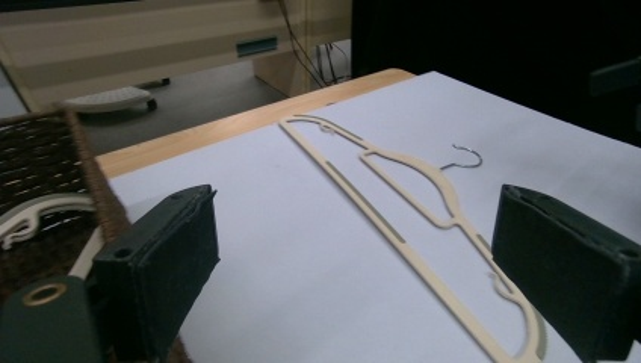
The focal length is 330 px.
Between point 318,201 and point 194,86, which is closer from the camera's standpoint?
point 318,201

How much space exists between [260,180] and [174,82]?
1961 millimetres

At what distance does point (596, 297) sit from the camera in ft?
0.213

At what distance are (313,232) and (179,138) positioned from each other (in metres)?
0.289

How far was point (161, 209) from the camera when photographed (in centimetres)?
8.1

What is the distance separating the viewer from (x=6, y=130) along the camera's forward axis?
0.259 meters

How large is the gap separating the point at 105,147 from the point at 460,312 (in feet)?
5.461

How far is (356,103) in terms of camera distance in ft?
1.844

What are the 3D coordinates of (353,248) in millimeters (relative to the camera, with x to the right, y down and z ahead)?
(31, 65, 317)

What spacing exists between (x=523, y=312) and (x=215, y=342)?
249 mm

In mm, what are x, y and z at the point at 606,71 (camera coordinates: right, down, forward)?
(293, -113, 334)

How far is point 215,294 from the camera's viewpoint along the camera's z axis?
0.275 metres

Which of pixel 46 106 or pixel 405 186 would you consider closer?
pixel 405 186

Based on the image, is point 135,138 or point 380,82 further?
point 135,138

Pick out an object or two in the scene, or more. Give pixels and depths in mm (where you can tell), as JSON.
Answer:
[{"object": "hanger", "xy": [422, 220]}, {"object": "basket wall", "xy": [94, 188], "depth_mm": 192}]

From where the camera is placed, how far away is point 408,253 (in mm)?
312

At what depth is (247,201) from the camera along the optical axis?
1.199 feet

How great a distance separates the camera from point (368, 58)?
149.4 centimetres
